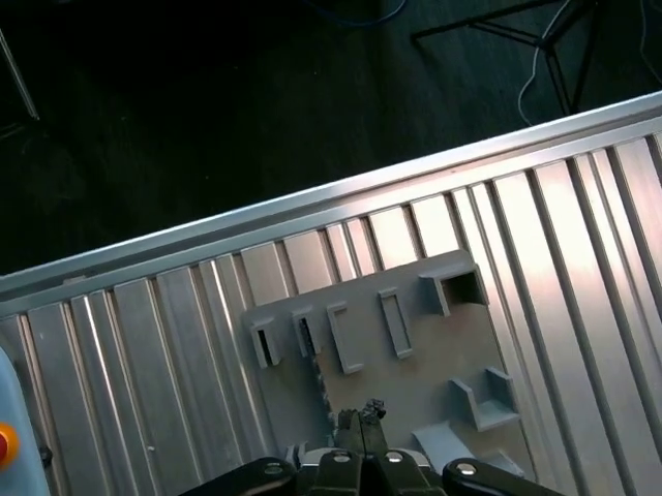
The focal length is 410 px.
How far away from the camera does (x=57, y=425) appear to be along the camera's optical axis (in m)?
0.358

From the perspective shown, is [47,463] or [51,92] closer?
[47,463]

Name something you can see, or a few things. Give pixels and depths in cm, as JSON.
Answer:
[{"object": "grey holder fixture", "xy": [414, 373], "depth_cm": 35.8}]

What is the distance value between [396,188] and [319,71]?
0.964 meters

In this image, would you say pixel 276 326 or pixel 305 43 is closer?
pixel 276 326

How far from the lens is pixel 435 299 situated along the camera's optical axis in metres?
0.336

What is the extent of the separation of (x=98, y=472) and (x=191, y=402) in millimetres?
102

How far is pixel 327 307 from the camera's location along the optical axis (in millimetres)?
352

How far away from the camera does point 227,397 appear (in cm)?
36.2

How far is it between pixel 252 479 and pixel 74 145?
1.351 metres

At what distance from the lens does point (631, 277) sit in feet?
1.213

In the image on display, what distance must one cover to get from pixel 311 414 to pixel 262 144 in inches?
37.95

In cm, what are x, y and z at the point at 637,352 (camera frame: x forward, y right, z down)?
(36.6, 27.9, 9.0)

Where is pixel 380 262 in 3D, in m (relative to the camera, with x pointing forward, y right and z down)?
(0.371, 0.046, 0.009)

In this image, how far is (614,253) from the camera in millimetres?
371

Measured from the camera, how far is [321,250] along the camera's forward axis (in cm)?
37.0

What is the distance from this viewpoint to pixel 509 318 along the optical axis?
1.205 ft

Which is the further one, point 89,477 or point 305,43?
point 305,43
